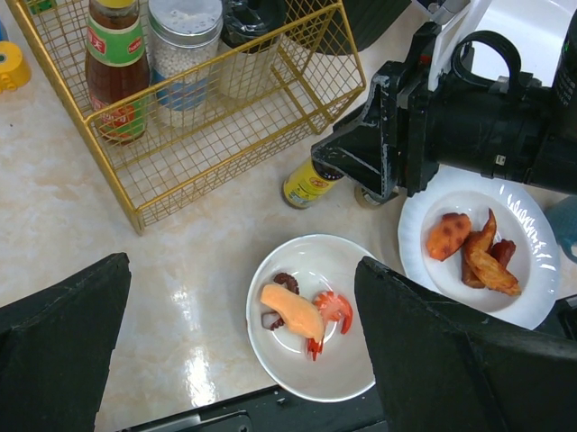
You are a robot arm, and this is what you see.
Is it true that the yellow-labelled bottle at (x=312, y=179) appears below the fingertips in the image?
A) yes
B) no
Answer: B
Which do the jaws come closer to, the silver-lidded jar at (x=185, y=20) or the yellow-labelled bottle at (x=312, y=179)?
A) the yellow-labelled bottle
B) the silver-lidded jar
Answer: B
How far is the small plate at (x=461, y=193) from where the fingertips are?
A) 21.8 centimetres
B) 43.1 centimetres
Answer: B
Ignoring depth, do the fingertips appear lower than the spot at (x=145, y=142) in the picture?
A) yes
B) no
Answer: A
